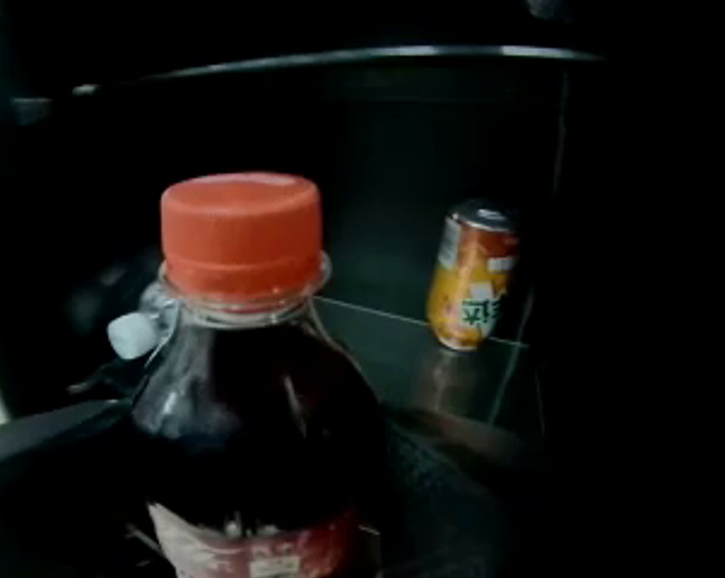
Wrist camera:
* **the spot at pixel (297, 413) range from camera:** 2.8 inches
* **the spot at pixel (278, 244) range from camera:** 2.4 inches
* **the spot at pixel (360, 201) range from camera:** 13.6 inches
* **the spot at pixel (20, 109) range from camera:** 5.0 inches
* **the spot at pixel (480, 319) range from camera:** 12.2 inches
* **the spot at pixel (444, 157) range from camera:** 12.0 inches
